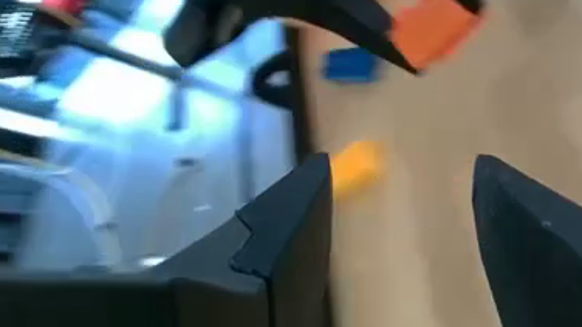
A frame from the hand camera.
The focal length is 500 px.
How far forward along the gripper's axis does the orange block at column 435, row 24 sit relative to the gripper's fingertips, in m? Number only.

0.110

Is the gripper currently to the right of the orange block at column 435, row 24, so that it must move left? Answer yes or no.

no

